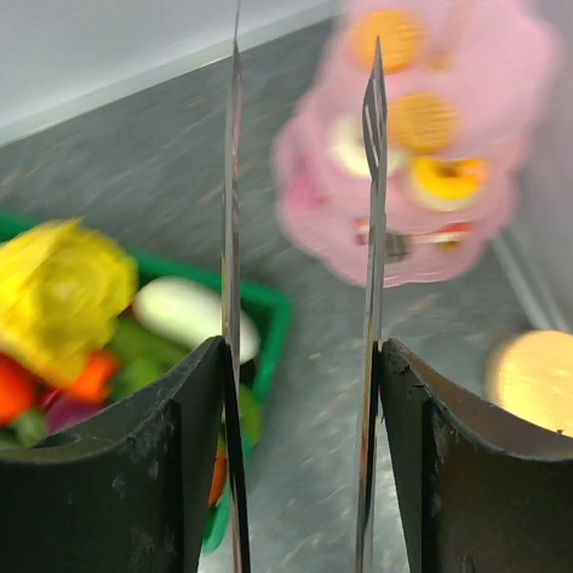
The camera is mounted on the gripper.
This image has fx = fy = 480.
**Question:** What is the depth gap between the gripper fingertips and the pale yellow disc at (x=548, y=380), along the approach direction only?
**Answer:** 14.1 centimetres

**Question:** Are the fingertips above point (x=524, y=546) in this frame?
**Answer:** yes

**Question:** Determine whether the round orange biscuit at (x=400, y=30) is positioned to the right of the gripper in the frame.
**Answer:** yes

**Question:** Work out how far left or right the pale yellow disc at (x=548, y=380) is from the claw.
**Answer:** right 23.8 centimetres

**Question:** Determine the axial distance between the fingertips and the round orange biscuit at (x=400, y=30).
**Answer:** 27.5 centimetres

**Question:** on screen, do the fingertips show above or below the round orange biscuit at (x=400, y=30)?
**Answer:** below

